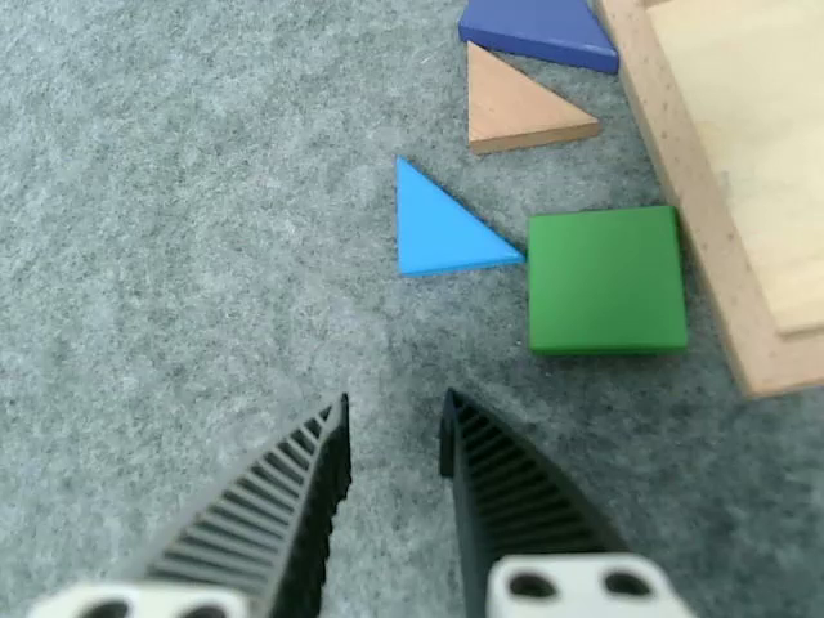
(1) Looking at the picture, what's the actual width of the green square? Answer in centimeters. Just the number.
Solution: 3.2
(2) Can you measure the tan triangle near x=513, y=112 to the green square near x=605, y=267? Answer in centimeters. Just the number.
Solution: 4.8
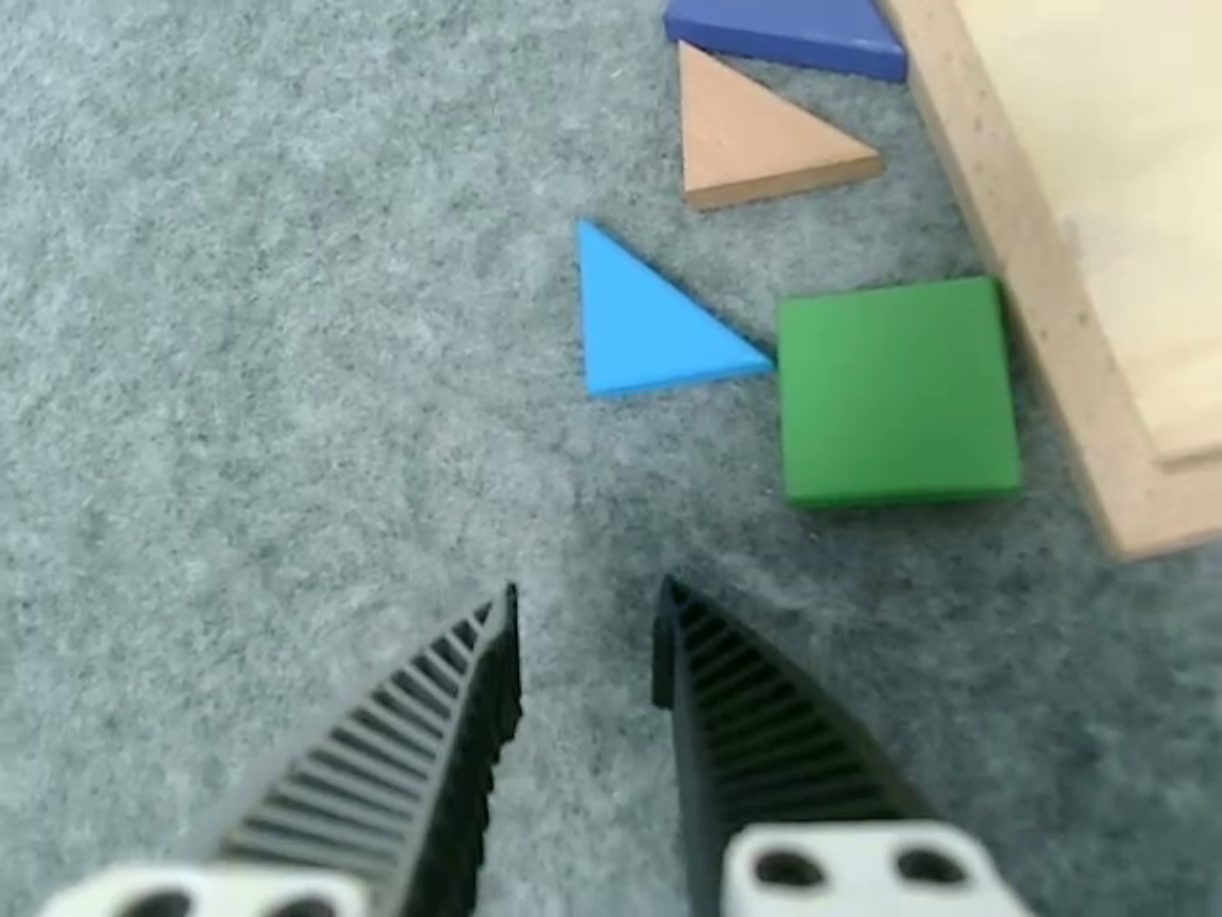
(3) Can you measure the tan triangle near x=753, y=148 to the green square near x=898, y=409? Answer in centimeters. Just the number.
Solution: 5.3
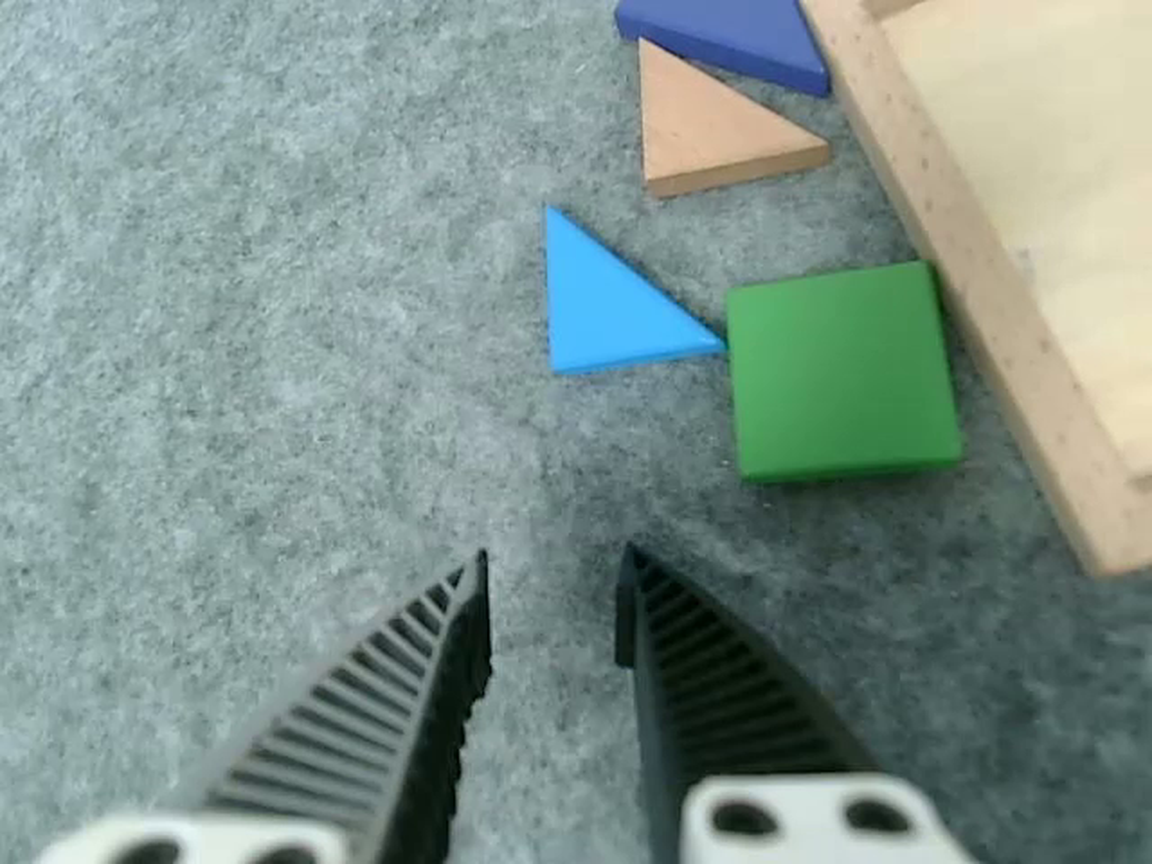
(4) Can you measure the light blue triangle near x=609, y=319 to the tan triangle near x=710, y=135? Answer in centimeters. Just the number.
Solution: 3.8
